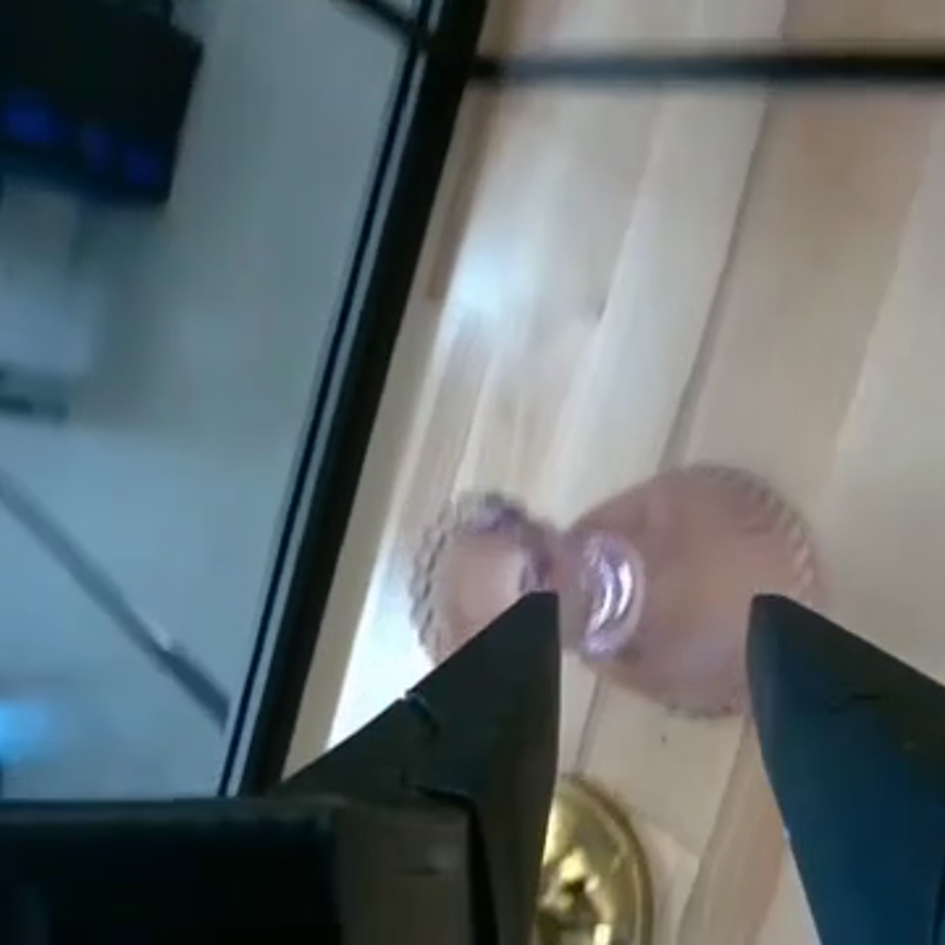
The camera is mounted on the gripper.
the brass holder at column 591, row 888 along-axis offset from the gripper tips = 8.8 cm.
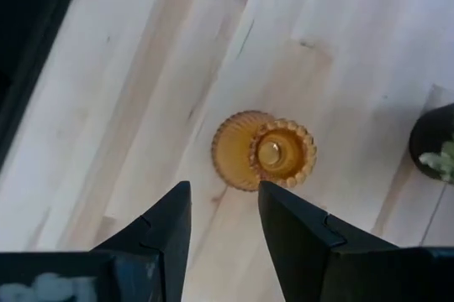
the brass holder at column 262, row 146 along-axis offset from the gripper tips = 4.6 cm.
